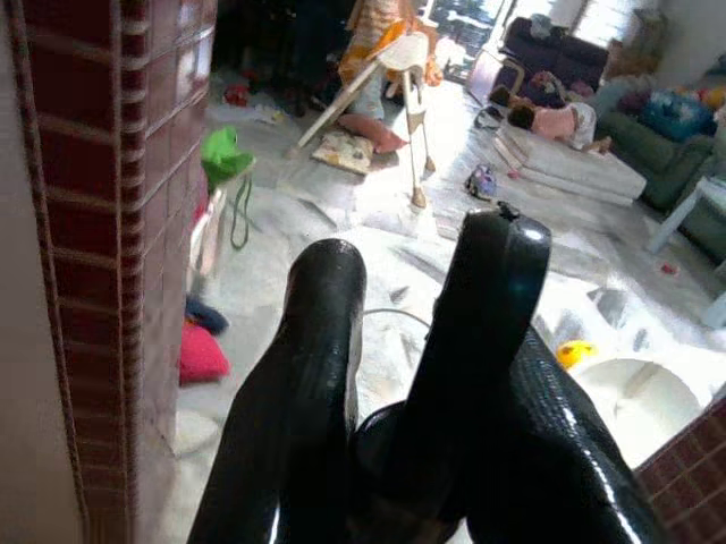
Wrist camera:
Query: How far does the camera sit from point x=226, y=307? Give it in inches.
Result: 47 in
Query: How far from the camera would you say point x=18, y=220 is? Give it in inches.
Result: 13 in
Query: How far is point x=25, y=300 located from point x=161, y=184? Give it in inches.
Result: 6 in
Query: Work out how far point x=25, y=300 is from the camera's viewpoint. Give it in inches.
Result: 15 in
Query: How far back from point x=28, y=141 is point x=161, y=184 along the optical axis? Give it in inches.
Result: 3 in
Query: please estimate depth for point x=254, y=312
Give it in inches.
Result: 47 in
Query: depth from camera for point x=146, y=83
Give it in inches.
Result: 11 in
Query: Distance between point x=18, y=220 and point x=28, y=141 please
Give it in inches.
Result: 3 in
